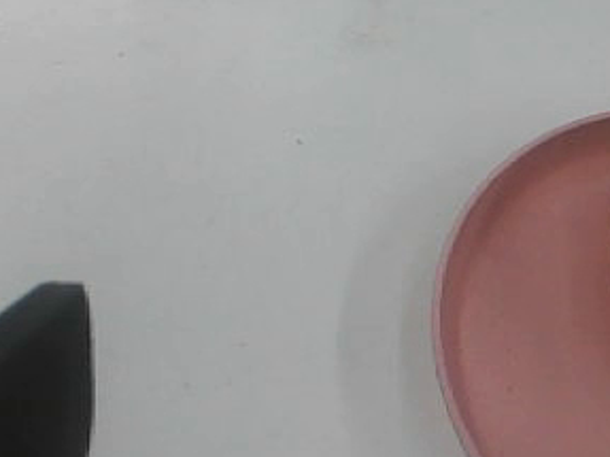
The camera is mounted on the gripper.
Pixel (30, 411) is at a depth of 10.2 cm.
Pixel (86, 145) is at a depth of 46.9 cm.
Pixel (49, 317) is at a depth of 10.7 cm.
Pixel (487, 275) is at a depth of 40.9 cm.
Pixel (572, 83) is at a depth of 47.5 cm.
Pixel (579, 88) is at a depth of 47.4 cm.
The scene depth at pixel (234, 117) is 47.3 cm.
